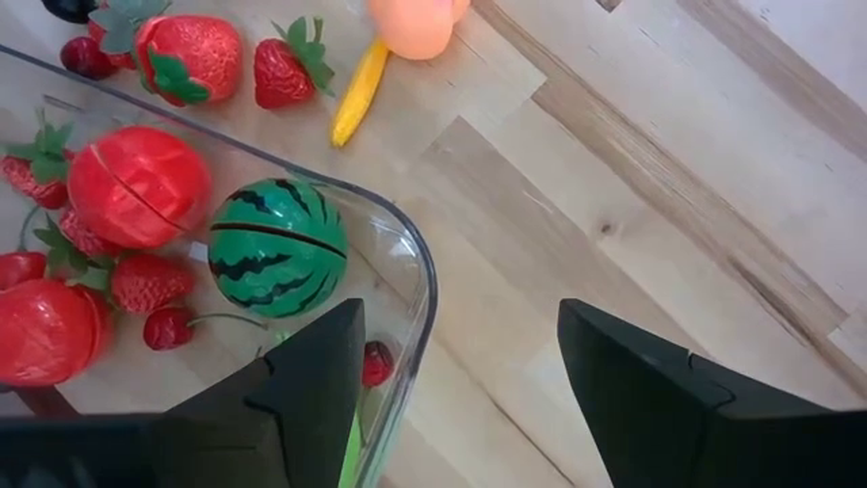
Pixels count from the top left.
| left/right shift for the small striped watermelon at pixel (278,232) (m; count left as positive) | +0.073 |
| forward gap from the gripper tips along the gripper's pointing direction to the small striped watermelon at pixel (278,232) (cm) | 7.4 |
